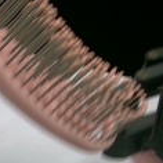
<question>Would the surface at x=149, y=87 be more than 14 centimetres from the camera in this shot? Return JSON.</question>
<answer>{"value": true}</answer>
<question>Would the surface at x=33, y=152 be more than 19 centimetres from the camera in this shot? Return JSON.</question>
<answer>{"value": true}</answer>
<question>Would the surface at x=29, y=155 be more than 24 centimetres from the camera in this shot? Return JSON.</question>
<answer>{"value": true}</answer>
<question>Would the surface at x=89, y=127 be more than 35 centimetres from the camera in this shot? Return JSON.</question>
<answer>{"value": false}</answer>
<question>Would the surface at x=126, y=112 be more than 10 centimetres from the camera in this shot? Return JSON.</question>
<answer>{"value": true}</answer>
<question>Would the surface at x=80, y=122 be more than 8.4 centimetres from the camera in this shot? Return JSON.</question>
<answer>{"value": true}</answer>
